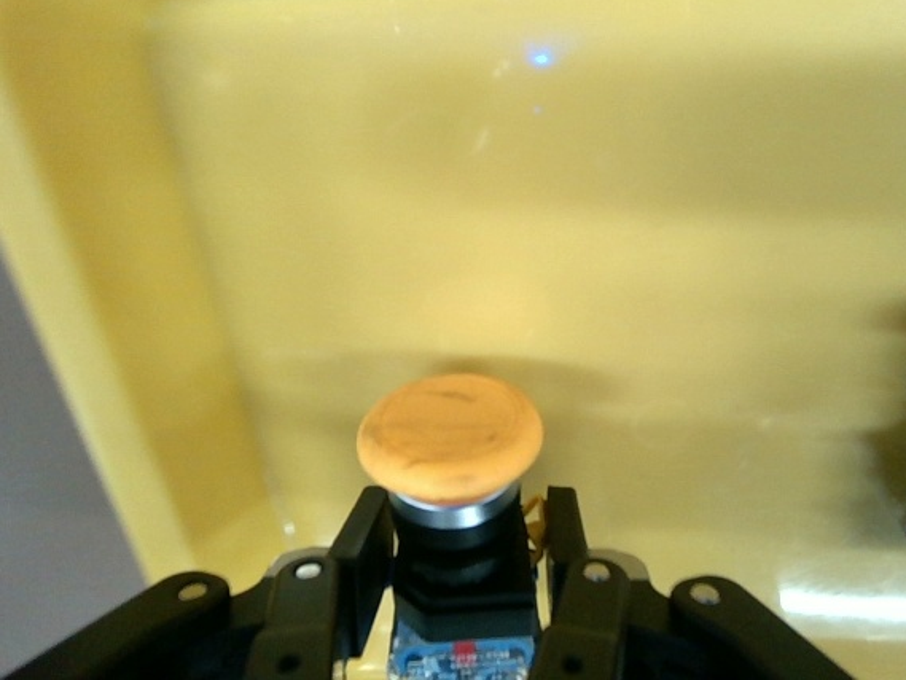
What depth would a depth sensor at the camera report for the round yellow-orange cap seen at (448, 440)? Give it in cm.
about 12.5 cm
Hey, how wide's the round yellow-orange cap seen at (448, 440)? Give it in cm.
about 3.8 cm
